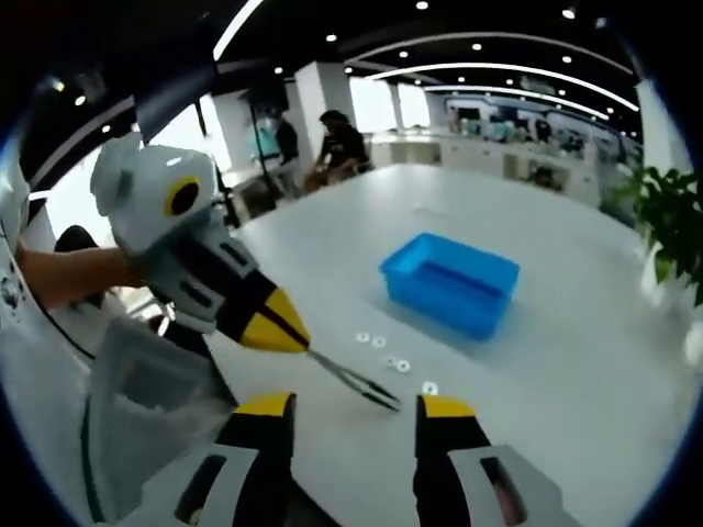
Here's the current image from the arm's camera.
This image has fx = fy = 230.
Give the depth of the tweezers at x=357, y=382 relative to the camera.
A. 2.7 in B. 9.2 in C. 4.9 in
B

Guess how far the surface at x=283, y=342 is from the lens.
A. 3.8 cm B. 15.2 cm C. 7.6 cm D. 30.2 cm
B

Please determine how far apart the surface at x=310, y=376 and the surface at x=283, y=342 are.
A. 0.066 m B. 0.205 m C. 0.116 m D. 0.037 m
C

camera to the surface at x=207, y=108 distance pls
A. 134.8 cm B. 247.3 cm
B

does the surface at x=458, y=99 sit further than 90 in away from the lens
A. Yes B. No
A

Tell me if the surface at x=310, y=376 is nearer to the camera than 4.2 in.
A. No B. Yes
A

